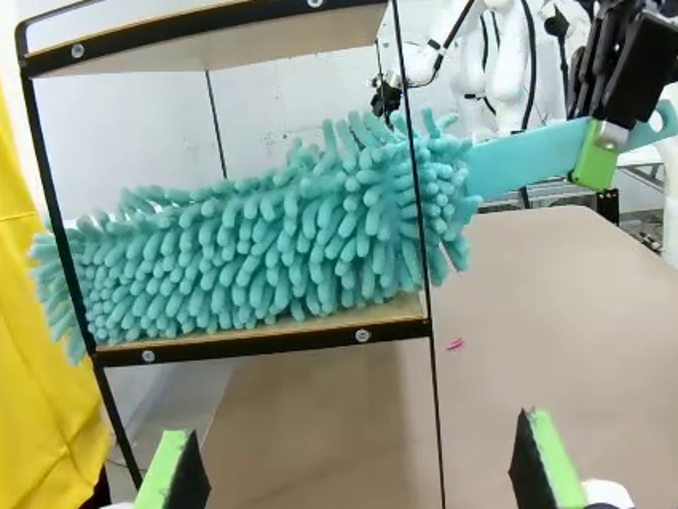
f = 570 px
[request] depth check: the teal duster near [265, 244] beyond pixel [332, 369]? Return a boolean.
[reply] False
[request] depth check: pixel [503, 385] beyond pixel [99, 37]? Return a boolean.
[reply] True
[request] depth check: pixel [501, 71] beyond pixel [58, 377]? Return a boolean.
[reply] True
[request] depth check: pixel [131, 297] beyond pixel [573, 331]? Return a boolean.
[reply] False
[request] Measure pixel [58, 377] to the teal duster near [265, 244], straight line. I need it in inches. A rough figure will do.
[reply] Approx. 15 inches
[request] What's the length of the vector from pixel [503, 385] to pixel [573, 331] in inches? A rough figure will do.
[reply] Approx. 5 inches
